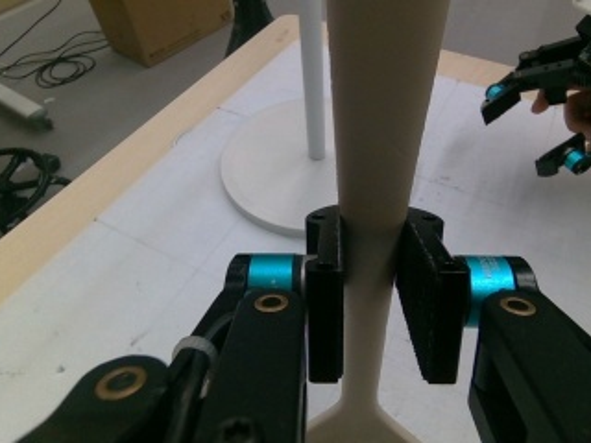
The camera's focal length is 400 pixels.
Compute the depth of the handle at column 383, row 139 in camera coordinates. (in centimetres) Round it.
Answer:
7cm
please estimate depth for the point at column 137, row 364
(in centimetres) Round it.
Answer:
6cm
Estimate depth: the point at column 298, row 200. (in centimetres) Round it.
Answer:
40cm
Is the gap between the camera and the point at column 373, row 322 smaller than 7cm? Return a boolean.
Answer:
False
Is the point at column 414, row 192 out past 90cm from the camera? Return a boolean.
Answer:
False
